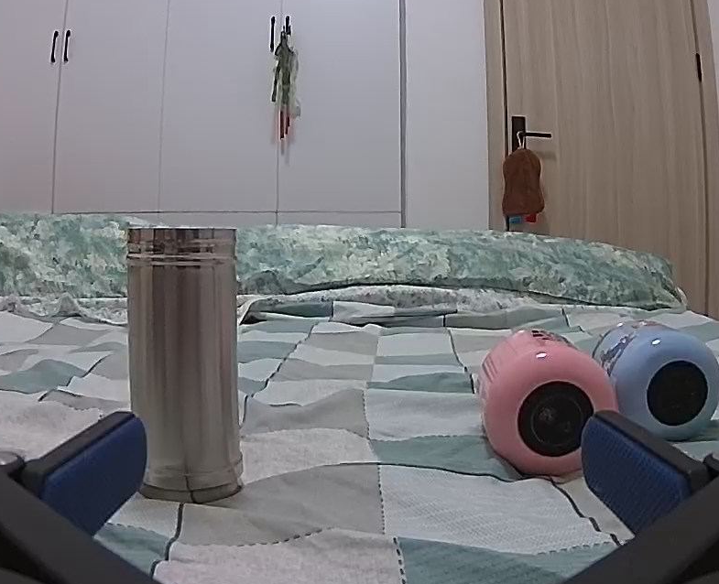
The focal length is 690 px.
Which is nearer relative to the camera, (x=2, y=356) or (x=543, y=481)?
(x=543, y=481)

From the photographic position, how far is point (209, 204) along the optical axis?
7.540 ft

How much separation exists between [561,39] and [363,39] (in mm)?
716

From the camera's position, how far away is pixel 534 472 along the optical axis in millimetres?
379

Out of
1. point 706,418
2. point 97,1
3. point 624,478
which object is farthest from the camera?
point 97,1

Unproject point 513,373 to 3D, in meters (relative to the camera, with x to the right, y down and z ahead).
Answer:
(0.088, 0.047, 0.385)

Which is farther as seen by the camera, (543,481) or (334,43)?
(334,43)

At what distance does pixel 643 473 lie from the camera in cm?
11.2

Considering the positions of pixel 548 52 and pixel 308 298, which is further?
pixel 548 52

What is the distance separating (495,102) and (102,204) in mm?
1426

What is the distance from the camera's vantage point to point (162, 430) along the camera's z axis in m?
0.341

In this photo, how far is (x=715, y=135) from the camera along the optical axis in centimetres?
228.4

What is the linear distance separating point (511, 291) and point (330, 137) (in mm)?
1321

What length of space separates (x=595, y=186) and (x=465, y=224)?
491mm

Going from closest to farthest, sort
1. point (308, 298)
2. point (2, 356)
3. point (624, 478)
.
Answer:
point (624, 478)
point (2, 356)
point (308, 298)

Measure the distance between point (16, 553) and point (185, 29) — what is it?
246.3 centimetres

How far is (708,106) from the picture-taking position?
2.278m

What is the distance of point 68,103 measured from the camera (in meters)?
2.282

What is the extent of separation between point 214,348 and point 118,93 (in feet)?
7.250

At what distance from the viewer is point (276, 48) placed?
2269 mm

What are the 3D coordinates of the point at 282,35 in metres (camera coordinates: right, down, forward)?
(-0.271, -0.892, 2.267)

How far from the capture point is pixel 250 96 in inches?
89.70

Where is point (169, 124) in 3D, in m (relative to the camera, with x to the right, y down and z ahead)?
(-0.664, -0.577, 2.284)
